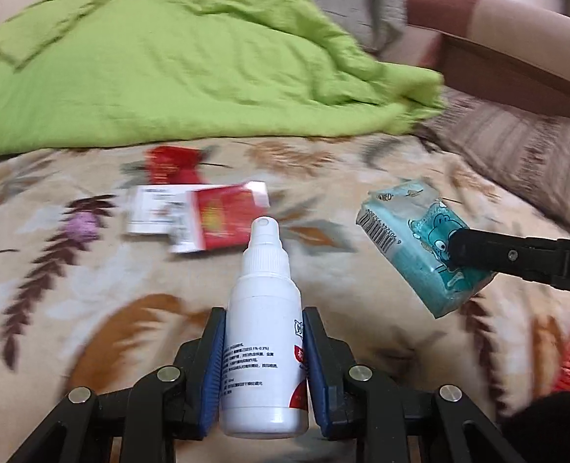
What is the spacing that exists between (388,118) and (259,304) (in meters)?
0.670

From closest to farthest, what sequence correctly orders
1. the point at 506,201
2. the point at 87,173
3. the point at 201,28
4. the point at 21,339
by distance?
the point at 21,339 < the point at 87,173 < the point at 506,201 < the point at 201,28

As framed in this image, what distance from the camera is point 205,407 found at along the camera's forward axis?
0.067 m

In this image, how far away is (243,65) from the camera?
0.569 metres

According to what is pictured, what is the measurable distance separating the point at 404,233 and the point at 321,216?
0.614ft

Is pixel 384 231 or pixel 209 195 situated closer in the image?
pixel 384 231

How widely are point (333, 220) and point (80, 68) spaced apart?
20.22 inches

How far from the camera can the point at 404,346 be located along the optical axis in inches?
7.69

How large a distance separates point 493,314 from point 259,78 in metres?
0.597

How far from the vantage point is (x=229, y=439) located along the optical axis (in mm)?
131

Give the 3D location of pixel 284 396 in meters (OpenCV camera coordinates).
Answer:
(0.001, 0.050, 0.082)

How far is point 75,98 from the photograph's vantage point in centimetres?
38.9

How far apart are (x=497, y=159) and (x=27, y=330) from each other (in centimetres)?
81.0

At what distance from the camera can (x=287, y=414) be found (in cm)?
7.9

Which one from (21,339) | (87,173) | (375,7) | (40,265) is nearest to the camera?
(21,339)

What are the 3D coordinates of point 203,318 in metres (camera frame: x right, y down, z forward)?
(-0.057, 0.062, 0.200)

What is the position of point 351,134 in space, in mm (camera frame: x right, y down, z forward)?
(143, -206, 609)

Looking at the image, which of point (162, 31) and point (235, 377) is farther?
point (162, 31)

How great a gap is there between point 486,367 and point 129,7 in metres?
0.837

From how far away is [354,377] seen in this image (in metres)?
0.077

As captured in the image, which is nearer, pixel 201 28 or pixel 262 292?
pixel 262 292

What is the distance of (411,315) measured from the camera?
0.728ft

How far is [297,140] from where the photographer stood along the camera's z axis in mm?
538
